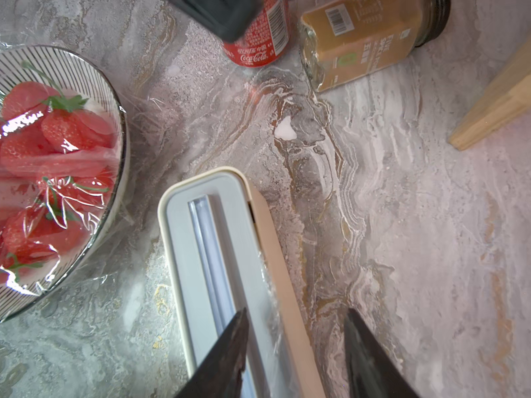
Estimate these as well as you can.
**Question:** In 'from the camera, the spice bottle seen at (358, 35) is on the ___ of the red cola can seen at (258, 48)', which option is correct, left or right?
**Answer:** Right

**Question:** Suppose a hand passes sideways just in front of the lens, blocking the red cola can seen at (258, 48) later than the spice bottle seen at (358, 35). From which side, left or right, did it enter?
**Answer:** Right

